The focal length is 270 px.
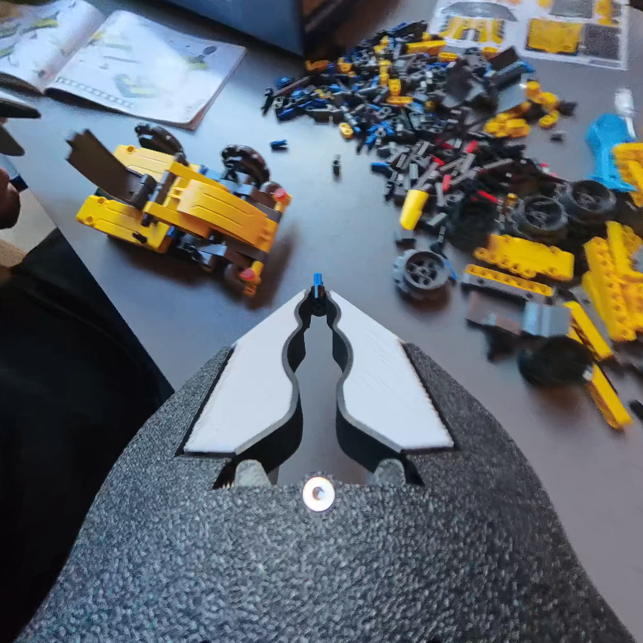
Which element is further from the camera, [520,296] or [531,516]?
[520,296]

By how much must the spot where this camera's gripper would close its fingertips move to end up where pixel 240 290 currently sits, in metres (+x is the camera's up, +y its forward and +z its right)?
(0.008, 0.034, -0.056)

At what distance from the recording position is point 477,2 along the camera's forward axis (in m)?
0.301

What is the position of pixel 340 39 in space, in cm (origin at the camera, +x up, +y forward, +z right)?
(30.7, 29.3, 2.1)

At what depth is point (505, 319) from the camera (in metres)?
0.175

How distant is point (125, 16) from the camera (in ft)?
0.998

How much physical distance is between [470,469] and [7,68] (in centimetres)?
51.3

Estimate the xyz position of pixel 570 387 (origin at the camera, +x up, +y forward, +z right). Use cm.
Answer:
(-4.2, 17.2, 15.9)

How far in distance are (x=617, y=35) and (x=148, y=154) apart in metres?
0.463

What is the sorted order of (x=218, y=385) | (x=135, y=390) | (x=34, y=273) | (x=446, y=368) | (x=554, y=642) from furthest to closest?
(x=34, y=273) > (x=135, y=390) > (x=446, y=368) > (x=218, y=385) > (x=554, y=642)

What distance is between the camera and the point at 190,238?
0.193m

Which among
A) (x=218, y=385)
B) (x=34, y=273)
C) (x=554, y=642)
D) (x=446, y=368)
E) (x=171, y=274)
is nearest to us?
(x=554, y=642)

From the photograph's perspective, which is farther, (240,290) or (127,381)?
(127,381)

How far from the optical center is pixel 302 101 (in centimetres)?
25.7

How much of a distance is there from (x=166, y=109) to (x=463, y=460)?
37.3cm

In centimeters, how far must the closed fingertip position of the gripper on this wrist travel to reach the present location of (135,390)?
22.6

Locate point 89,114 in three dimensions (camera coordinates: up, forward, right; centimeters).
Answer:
(21.2, 27.6, -23.7)

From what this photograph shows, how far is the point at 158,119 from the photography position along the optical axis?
267 millimetres

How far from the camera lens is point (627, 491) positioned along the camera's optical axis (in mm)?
153

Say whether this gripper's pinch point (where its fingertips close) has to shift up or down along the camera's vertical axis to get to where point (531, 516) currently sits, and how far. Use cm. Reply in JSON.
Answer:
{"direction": "down", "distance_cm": 5.2}

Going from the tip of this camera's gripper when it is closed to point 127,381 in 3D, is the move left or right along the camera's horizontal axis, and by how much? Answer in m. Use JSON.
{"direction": "left", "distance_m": 0.189}

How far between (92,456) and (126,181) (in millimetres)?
201

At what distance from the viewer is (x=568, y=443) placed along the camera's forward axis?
16.2cm

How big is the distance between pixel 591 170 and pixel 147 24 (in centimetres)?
47.7

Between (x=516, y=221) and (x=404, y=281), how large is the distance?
0.099m

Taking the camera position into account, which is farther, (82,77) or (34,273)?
(34,273)

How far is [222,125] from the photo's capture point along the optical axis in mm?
263
